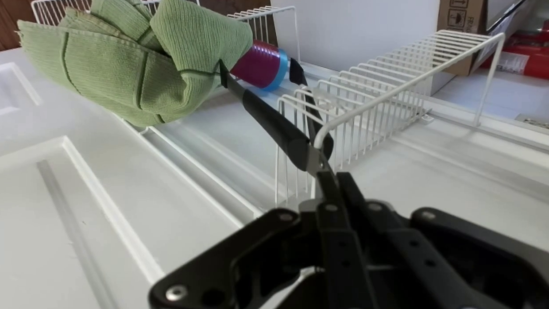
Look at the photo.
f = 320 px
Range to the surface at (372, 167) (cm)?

34.8 cm

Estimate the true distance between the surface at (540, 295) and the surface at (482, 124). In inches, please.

14.1 in

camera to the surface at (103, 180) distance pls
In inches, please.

13.9 in

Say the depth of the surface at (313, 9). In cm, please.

126.4 cm

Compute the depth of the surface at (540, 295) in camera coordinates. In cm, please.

8.8 cm

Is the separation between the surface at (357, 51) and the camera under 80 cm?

no

